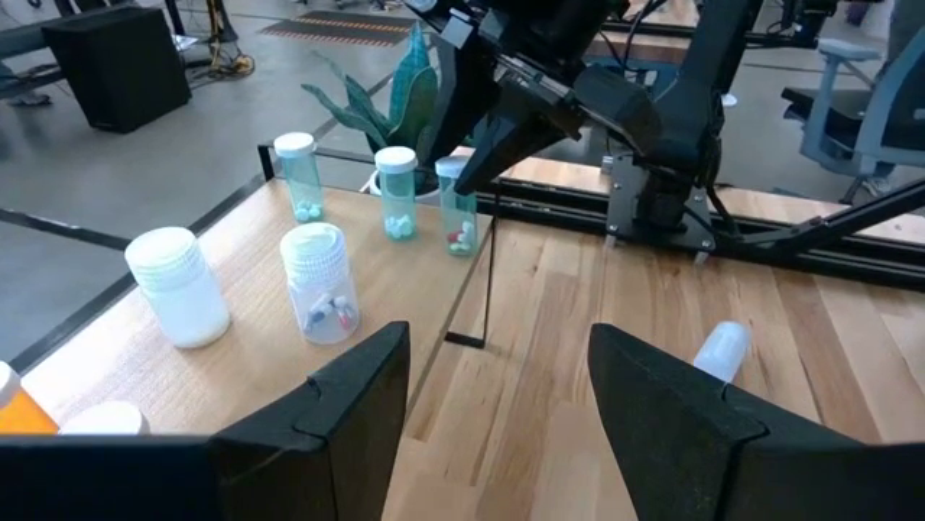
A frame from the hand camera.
how far sideways is the white bottle from the tool tip
Measure in inches.
Answer:
6.2 in to the left
How far ahead of the fingertips, along the approach axis, is the white bottle? Measure in inches.
Answer:
Around 4.7 in
